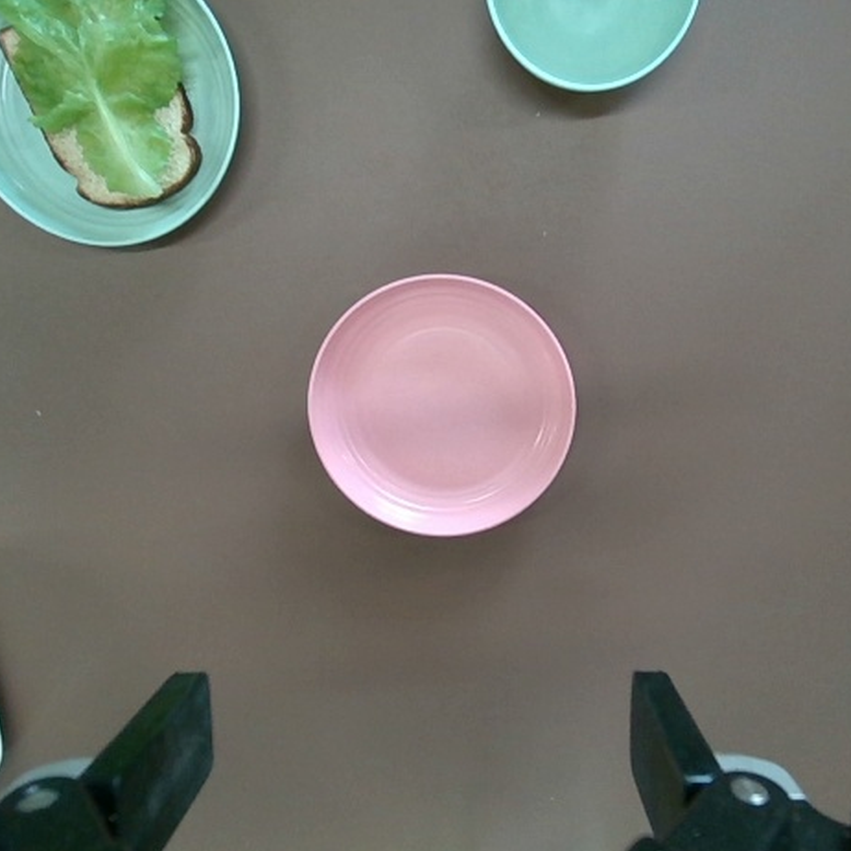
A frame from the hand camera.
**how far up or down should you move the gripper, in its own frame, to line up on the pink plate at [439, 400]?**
4.2 centimeters up.

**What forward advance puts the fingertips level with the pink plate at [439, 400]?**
Approx. 39.3 centimeters.

